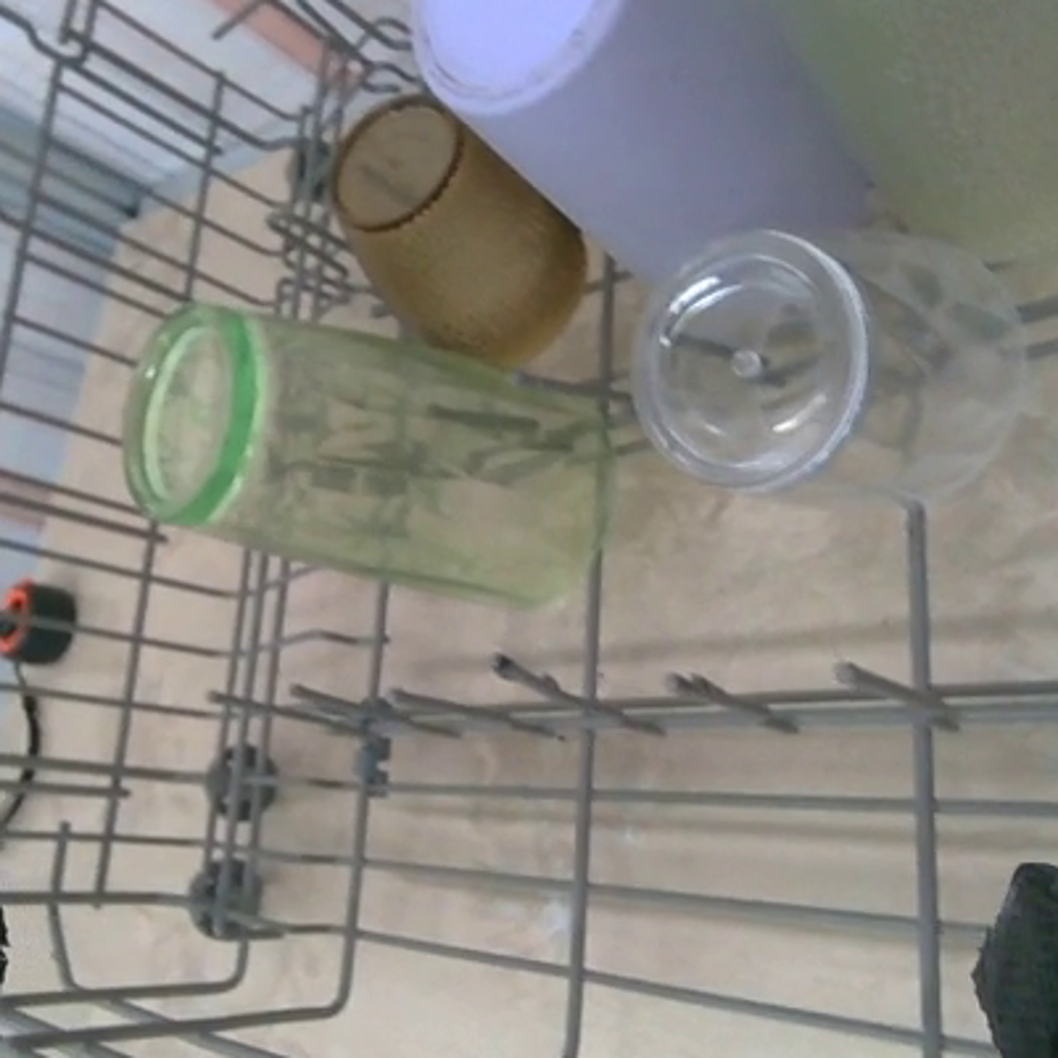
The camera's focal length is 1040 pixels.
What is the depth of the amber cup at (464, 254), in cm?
34.8
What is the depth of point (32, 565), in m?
0.810
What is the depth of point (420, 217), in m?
0.318
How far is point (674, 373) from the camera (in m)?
0.239
